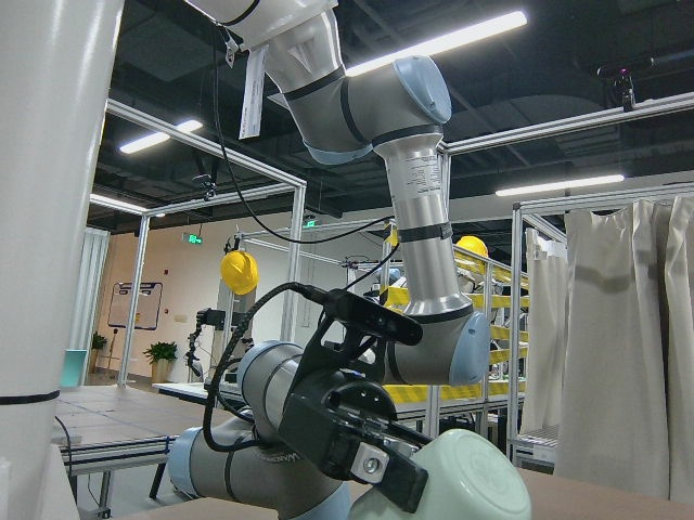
Query: I wonder if pixel (x=583, y=447) is further away from the camera than pixel (x=577, y=493). (Y/N)
Result: Y.
Query: What's the distance to pixel (x=355, y=418) from the camera position?
Result: 34.1 centimeters.
Query: Need depth of pixel (x=375, y=74) from the camera.
Result: 78.4 centimeters.
Query: What is the depth value of pixel (x=317, y=490)?
Result: 48.4 centimeters.
